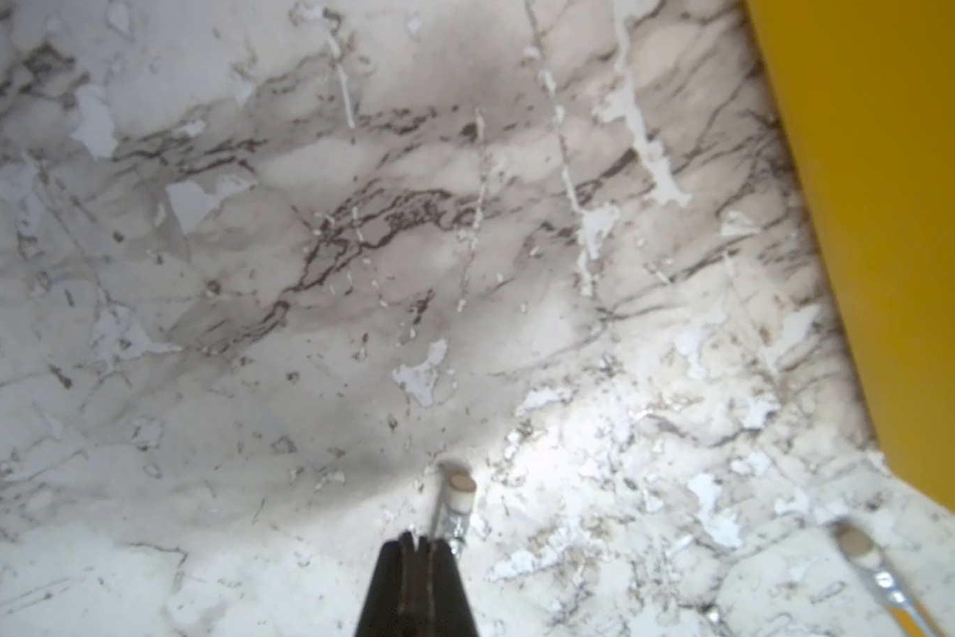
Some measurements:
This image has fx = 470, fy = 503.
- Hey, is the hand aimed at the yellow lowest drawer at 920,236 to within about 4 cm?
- no
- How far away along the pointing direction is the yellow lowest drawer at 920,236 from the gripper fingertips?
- Roughly 0.7 cm ahead of the tips.
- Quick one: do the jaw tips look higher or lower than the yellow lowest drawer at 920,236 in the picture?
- The jaw tips are lower in the picture.
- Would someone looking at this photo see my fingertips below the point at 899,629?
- No.
